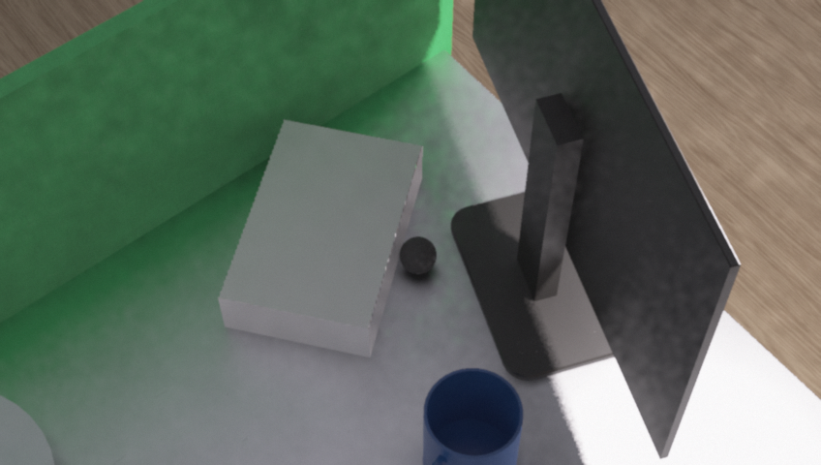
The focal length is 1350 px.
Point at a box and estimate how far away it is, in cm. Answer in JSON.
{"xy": [322, 238], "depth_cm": 139.7}
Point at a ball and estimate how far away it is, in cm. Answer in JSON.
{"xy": [417, 255], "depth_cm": 141.3}
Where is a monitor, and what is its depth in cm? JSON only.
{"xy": [595, 210], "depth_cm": 121.4}
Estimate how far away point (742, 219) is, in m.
2.259
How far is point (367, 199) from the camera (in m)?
1.424
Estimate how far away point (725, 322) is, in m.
1.410
